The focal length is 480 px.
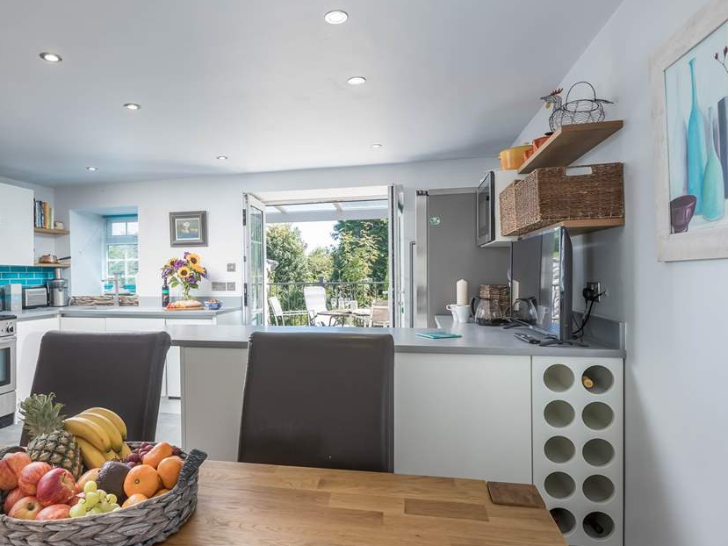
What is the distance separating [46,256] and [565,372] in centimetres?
493

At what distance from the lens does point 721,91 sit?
1.32m

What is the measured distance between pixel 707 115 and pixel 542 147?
813 mm

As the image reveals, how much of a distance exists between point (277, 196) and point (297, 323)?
393 cm

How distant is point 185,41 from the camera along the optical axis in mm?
2027

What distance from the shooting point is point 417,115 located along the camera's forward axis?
319 cm

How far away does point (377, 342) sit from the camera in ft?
4.23

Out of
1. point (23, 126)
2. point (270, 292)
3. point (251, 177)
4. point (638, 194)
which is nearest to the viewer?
point (638, 194)

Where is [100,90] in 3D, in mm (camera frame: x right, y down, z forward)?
(-1468, -1014, 2498)

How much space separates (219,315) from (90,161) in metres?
1.79

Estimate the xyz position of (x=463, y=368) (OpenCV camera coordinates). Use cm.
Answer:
(40, 39, 202)

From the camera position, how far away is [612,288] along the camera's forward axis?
207 centimetres

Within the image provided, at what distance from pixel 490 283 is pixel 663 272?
6.17ft

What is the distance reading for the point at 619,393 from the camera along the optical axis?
1.97m

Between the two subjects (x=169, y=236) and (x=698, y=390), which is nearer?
(x=698, y=390)

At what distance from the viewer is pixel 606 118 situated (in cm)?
213

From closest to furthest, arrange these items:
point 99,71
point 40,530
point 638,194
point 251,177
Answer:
point 40,530, point 638,194, point 99,71, point 251,177

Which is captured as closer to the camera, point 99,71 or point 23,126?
point 99,71

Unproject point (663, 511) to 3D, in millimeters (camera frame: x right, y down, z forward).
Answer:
(976, 789, 1690)

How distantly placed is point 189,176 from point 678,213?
4295 millimetres

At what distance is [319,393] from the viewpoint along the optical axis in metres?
1.29

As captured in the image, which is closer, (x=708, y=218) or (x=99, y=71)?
(x=708, y=218)

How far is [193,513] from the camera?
85 centimetres
